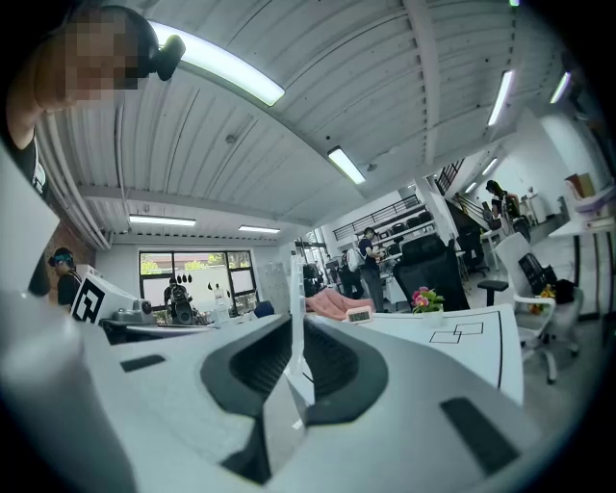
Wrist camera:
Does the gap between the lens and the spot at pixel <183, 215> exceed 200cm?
yes

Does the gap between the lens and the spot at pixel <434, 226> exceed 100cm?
yes

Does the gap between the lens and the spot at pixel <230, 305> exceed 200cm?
yes

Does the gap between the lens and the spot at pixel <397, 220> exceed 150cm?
yes

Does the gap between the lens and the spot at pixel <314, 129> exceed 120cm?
yes

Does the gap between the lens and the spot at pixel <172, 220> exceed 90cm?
yes

